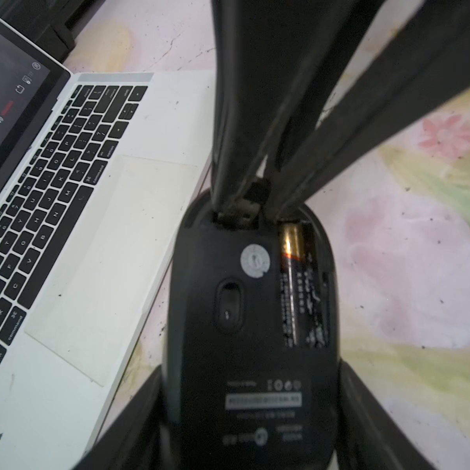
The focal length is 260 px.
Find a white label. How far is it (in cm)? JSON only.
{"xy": [267, 400], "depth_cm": 7.4}
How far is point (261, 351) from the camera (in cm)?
7.8
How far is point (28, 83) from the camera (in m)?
0.267
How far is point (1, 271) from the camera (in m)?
0.209
